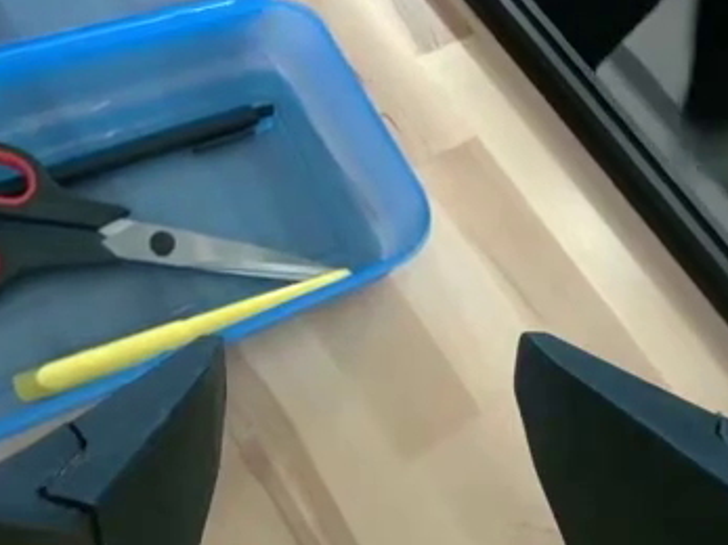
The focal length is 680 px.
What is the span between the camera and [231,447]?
262 mm

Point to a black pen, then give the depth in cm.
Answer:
(150, 139), 29.2 cm

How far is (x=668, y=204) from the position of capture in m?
0.35

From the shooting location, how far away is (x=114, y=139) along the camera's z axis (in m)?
0.29

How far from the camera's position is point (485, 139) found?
1.165 ft

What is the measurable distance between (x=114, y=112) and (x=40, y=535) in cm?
28.3

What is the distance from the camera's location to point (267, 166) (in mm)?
310

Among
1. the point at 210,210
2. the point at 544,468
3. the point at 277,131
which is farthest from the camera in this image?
the point at 277,131

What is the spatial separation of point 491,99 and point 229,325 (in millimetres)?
198

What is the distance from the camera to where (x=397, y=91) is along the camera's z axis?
0.35 m

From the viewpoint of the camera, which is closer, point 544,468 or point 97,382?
point 544,468

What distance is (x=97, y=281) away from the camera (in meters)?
0.27

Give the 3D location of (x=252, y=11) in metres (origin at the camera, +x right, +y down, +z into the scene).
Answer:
(-0.053, -0.123, 0.315)

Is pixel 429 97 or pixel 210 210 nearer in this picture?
pixel 210 210

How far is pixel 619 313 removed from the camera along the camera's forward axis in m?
0.34

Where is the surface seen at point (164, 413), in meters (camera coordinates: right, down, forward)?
(-0.022, 0.016, 0.075)

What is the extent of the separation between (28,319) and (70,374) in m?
0.04

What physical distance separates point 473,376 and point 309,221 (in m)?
0.10
